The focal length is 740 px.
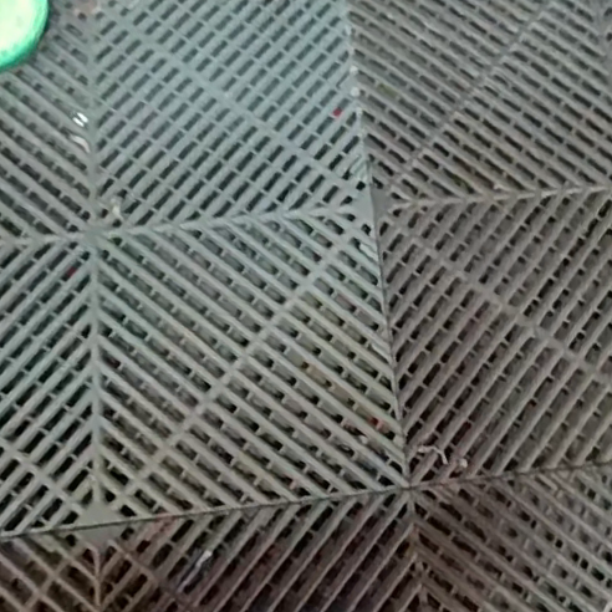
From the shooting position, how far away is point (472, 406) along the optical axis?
1.624ft

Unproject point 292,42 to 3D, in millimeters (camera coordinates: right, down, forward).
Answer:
(-9, -205, 576)

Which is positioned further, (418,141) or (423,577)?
(418,141)

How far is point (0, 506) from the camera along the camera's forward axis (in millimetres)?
487

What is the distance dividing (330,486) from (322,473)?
0.010 meters

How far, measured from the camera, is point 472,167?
539 mm

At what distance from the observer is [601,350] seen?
50.1 cm

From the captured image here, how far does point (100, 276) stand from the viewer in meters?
0.524

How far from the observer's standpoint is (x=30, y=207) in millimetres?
549

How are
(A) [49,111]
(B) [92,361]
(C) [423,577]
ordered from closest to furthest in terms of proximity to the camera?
(C) [423,577], (B) [92,361], (A) [49,111]

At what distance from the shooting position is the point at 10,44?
565mm

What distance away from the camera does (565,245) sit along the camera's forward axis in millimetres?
523

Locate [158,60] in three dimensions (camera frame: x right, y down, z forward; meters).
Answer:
(-0.111, -0.188, 0.577)

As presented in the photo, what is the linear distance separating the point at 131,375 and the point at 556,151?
0.349 m

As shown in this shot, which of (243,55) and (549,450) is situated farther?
(243,55)

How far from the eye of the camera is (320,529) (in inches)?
18.79

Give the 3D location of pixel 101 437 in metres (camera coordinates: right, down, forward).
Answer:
(-0.132, 0.086, 0.497)

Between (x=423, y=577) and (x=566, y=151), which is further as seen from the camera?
(x=566, y=151)

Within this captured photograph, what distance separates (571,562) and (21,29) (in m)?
0.542

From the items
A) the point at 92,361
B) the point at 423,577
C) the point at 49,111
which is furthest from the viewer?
the point at 49,111

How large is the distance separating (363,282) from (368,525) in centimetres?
16.4

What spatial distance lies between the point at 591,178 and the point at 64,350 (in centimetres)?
39.7

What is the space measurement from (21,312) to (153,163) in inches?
5.49
